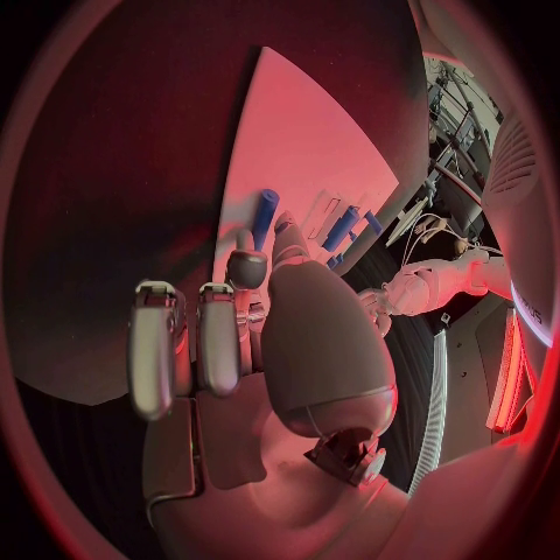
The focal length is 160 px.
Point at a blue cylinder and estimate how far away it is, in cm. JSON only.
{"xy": [350, 216], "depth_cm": 18.1}
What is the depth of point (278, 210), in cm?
14.2
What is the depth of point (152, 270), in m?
0.109
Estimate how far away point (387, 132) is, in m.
0.137
